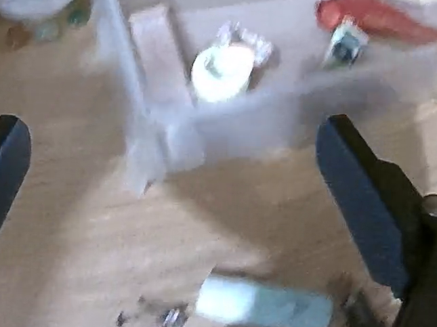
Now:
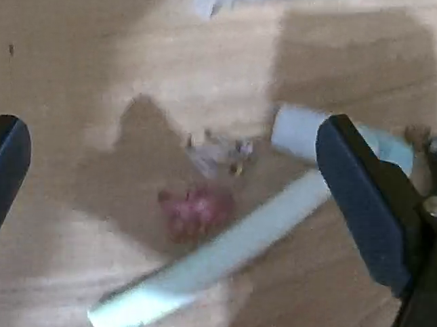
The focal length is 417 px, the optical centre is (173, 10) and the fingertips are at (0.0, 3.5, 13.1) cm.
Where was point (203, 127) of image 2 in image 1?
[137, 296]
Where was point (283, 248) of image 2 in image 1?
out of view
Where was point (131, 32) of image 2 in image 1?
[74, 208]
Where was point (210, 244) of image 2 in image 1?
out of view
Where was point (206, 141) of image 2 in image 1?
[141, 307]
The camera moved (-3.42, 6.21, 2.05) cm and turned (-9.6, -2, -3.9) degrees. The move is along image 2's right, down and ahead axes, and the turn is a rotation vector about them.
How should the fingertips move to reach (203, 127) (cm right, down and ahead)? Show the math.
In image 1: (137, 296)
Lens distortion: too large to triangulate
Depth by eye ≈ 18.1 cm
Right of the camera = (x - centre x) × depth / focal length = (203 - 173) × 18.1 / 417 = 1.3 cm
Down from the camera = (y - centre y) × depth / focal length = (127 - 10) × 18.1 / 417 = 5.1 cm
From the fingertips = (right, down, depth) - fingertips = (1.3, 5.1, 18.1) - (0.0, 3.5, 13.1) = (1.3, 1.6, 5.0) cm
Between the fingers? no
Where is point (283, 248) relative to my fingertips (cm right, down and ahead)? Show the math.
In image 1: out of view, so can't triangulate
Depth by eye ≈ 14.6 cm
Right of the camera ≈ 4.5 cm
Down from the camera ≈ 9.7 cm
From the fingertips = (right, down, depth) - fingertips = (4.5, 9.7, 14.6) - (0.0, 3.5, 13.1) = (4.5, 6.2, 1.5) cm
Between the fingers? no
